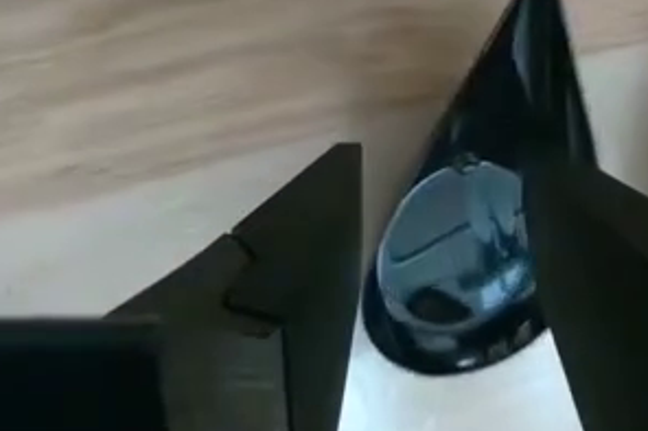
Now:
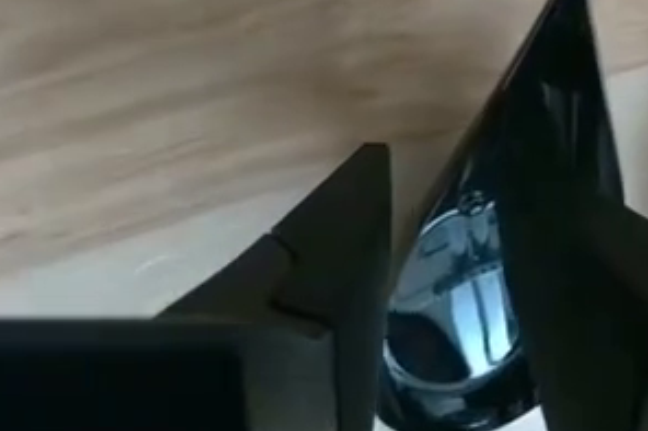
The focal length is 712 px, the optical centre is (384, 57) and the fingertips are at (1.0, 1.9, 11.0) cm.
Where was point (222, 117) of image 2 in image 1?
[249, 75]
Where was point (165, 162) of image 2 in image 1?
[200, 112]
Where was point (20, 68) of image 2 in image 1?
[80, 27]
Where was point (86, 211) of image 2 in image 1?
[133, 151]
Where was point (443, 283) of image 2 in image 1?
[437, 235]
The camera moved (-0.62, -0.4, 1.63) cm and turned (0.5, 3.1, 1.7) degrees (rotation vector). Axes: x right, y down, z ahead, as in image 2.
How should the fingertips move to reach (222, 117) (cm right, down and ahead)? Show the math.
Match in image 1: (249, 75)
Lens distortion: small
Corrected for the turn = (249, 75) rotated by (-0.5, -3.1, -1.7) degrees = (209, 86)
Disparity in y = 86 - 117 = -31 px
Pixels from centre = 86 - 57 = 29 px
Depth = (focal length * move down - pixels from centre * move ahead) / disparity = (712 * (-0.4) - 29 * 1.63) / (-31) = (-284.8 - 47.27) / (-31) = -332.07 / (-31) = 10.7 cm
Right of the camera = (x - centre x) * depth / focal length = (222 - 384) * 10.7 / 712 = -2.4 cm
Down from the camera = (y - centre y) * depth / focal length = (117 - 57) * 10.7 / 712 = 0.9 cm
From the fingertips = (right, down, depth) - fingertips = (-2.4, 0.9, 10.7) - (1.0, 1.9, 11.0) = (-3.4, -1.0, -0.3) cm
Between the fingers? maybe
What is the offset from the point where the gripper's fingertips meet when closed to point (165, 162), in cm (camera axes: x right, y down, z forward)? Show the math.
Match in image 1: (200, 112)
Lens distortion: small
Corrected for the turn = (200, 112) rotated by (-0.5, -3.1, -1.7) degrees = (160, 125)
Disparity in y = 125 - 162 = -37 px
Pixels from centre = 125 - 57 = 68 px
Depth = (focal length * move down - pixels from centre * move ahead) / disparity = (712 * (-0.4) - 68 * 1.63) / (-37) = (-284.8 - 110.84) / (-37) = -395.64 / (-37) = 10.7 cm
Right of the camera = (x - centre x) * depth / focal length = (165 - 384) * 10.7 / 712 = -3.3 cm
Down from the camera = (y - centre y) * depth / focal length = (162 - 57) * 10.7 / 712 = 1.6 cm
From the fingertips = (right, down, depth) - fingertips = (-3.3, 1.6, 10.7) - (1.0, 1.9, 11.0) = (-4.3, -0.3, -0.3) cm
Between the fingers? maybe
